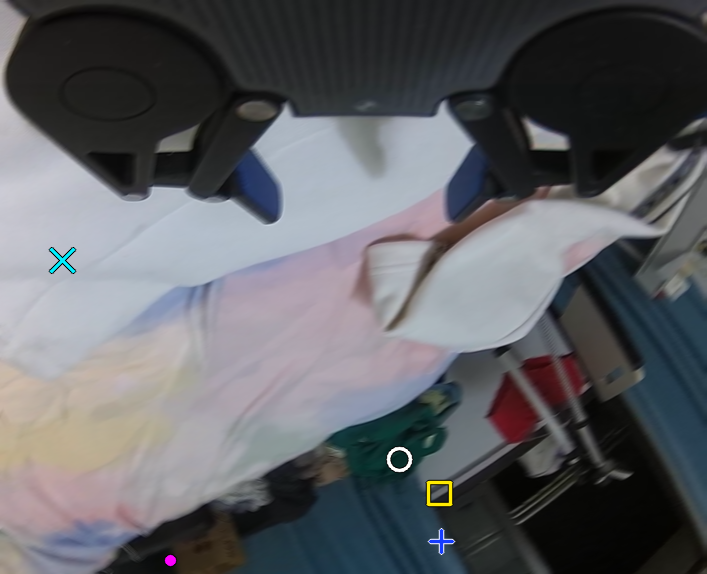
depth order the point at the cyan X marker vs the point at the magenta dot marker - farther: The point at the magenta dot marker.
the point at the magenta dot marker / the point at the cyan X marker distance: 1700 millimetres.
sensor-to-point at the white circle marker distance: 1249 millimetres.
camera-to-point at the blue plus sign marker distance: 1204 millimetres.
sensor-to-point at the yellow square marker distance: 1444 millimetres.
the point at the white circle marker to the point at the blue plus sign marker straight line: 437 millimetres.
